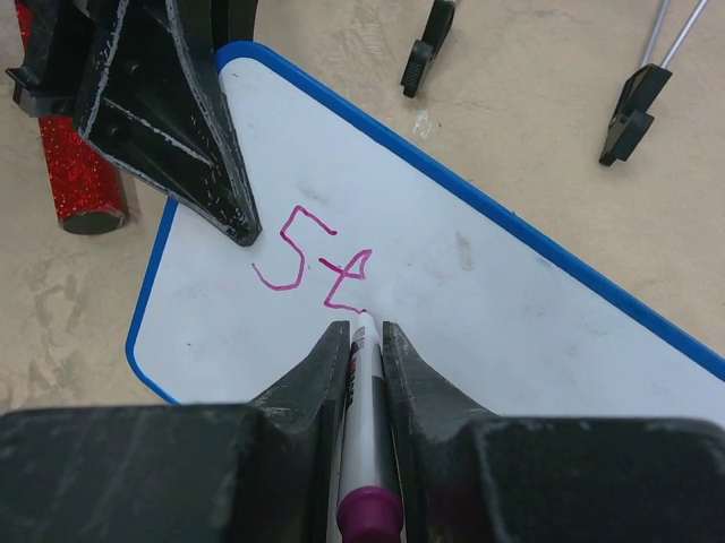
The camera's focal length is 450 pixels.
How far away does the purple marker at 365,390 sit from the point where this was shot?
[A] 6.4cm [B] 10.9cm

[B]

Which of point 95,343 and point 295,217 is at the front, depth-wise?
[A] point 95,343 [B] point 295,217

[B]

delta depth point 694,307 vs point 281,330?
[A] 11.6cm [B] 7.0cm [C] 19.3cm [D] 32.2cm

[B]

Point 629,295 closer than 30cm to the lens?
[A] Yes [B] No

[A]

